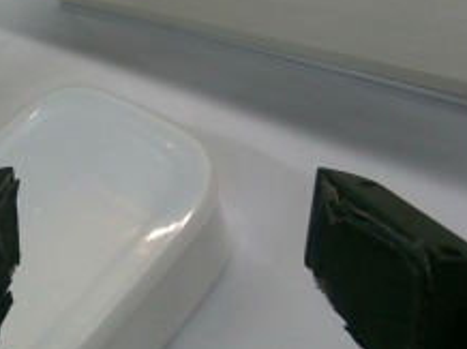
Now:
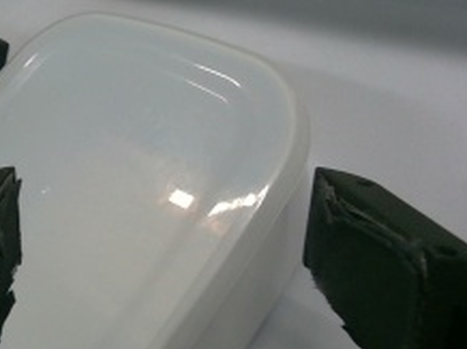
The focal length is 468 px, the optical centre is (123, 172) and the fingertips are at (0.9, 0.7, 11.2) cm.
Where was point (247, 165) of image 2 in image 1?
[175, 205]
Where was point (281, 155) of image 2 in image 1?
[197, 199]
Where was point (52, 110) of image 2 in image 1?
[47, 154]
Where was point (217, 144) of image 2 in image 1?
[158, 189]
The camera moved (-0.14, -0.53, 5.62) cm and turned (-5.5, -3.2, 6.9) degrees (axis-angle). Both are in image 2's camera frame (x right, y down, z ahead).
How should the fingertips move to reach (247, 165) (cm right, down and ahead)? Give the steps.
Same point in image 1: (175, 205)
Lens distortion: small
Without the rotation = (175, 205) rotated by (5.5, 3.2, -6.9) degrees = (202, 152)
Shift in x = 202 - 247 = -45 px
Pixels from centre = 202 - 123 = 79 px
Depth = (focal length × move right - pixels from centre × move ahead) / shift = (468 × (-0.14) - 79 × 5.62) / (-45) = (-65.52 - 443.98) / (-45) = -509.5 / (-45) = 11.3 cm
Right of the camera = (x - centre x) × depth / focal length = (247 - 123) × 11.3 / 468 = 3.0 cm
Down from the camera = (y - centre y) × depth / focal length = (165 - 172) × 11.3 / 468 = -0.2 cm
From the fingertips = (right, down, depth) - fingertips = (3.0, -0.2, 11.3) - (0.9, 0.7, 11.2) = (2.1, -0.9, 0.1) cm
Between the fingers? maybe
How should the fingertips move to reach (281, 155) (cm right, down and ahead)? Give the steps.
Same point in image 1: (197, 199)
Lens distortion: small
Without the rotation = (197, 199) rotated by (5.5, 3.2, -6.9) degrees = (224, 143)
Shift in x = 224 - 281 = -57 px
Pixels from centre = 224 - 123 = 101 px
Depth = (focal length × move right - pixels from centre × move ahead) / shift = (468 × (-0.14) - 101 × 5.62) / (-57) = (-65.52 - 567.62) / (-57) = -633.14 / (-57) = 11.1 cm
Right of the camera = (x - centre x) × depth / focal length = (281 - 123) × 11.1 / 468 = 3.7 cm
Down from the camera = (y - centre y) × depth / focal length = (155 - 172) × 11.1 / 468 = -0.4 cm
From the fingertips = (right, down, depth) - fingertips = (3.7, -0.4, 11.1) - (0.9, 0.7, 11.2) = (2.8, -1.1, -0.1) cm
Between the fingers? maybe
